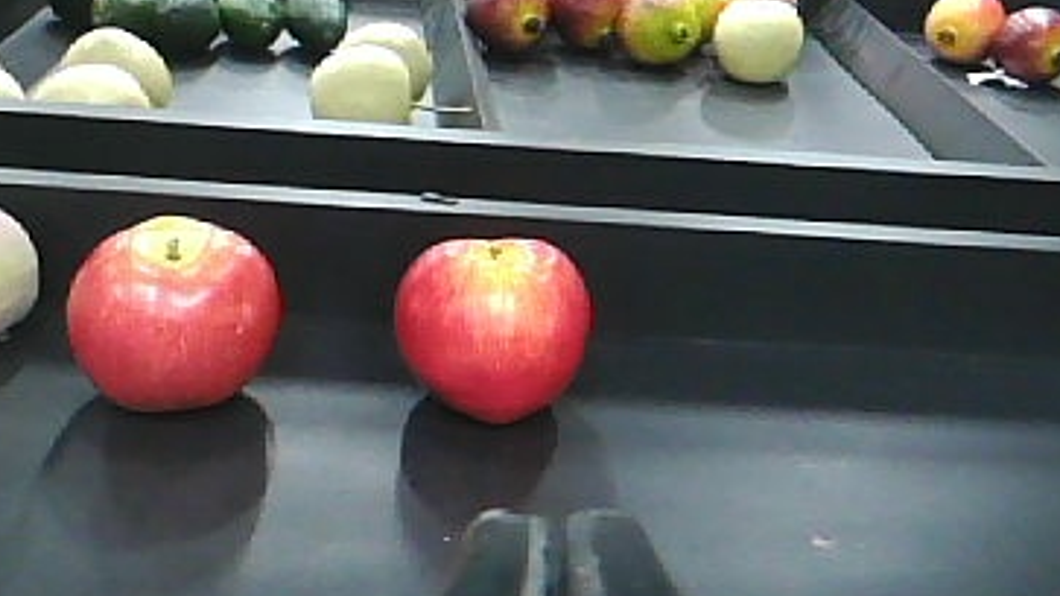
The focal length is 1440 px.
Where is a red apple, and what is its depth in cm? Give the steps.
Location: (173, 305)
Endpoints: (68, 314), (281, 314)
Size in pixels = 281 - 68 = 213 px
Physical size ≈ 10.0 cm
Distance = focal length × physical size / size in pixels = 1440 × 10.0 / 213 = 67.6 cm
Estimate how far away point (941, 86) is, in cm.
127.7
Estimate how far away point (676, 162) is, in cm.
93.0
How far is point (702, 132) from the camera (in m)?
1.234
